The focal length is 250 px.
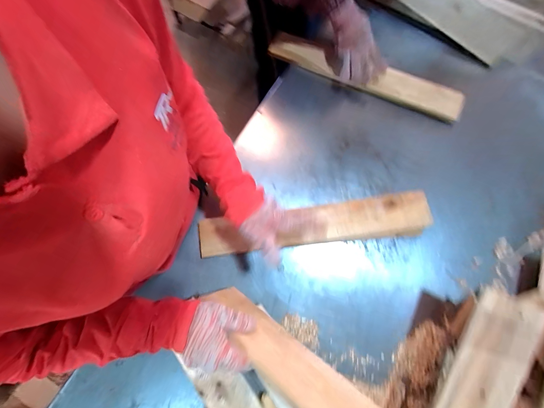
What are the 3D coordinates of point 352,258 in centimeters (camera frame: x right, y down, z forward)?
(17.8, 12.0, 54.7)

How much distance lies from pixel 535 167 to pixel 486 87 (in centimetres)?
22.8

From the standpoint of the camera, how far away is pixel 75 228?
0.651 ft

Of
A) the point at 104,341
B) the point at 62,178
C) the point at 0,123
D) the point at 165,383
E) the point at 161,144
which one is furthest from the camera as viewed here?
the point at 165,383

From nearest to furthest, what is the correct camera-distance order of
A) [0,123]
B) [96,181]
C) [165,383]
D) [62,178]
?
[0,123]
[62,178]
[96,181]
[165,383]

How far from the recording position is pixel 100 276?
0.218 meters

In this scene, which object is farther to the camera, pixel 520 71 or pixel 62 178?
pixel 520 71

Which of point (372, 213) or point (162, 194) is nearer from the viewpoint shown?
point (162, 194)

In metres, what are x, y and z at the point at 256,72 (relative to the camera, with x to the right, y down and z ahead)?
(-0.084, -0.715, 1.343)

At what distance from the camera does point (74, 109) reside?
0.171m

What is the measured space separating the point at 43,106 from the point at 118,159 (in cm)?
6.2

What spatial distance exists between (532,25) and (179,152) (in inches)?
34.45

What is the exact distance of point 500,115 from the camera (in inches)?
22.44

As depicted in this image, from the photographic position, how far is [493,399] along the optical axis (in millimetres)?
362

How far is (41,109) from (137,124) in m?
0.067

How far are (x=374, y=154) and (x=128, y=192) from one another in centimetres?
54.7

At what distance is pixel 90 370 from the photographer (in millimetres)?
485

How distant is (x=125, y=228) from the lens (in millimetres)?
230

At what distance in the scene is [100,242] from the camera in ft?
0.706

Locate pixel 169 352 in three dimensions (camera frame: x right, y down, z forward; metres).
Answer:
(-0.211, 0.308, 0.511)

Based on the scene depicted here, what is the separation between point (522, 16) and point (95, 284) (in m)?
0.995

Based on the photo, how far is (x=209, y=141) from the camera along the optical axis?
36.9 centimetres

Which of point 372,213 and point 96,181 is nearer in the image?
point 96,181
